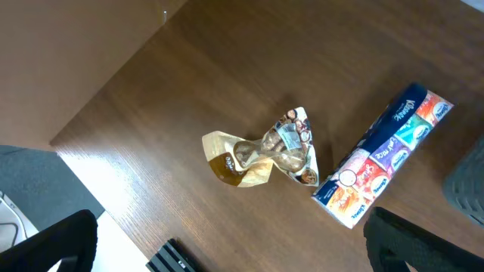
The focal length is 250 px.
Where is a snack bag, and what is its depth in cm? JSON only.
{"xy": [240, 159], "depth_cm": 44.2}
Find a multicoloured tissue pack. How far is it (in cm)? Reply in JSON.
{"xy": [355, 184], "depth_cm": 39.7}
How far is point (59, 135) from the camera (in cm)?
55.5
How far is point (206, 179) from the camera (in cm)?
49.1
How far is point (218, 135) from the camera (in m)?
0.45
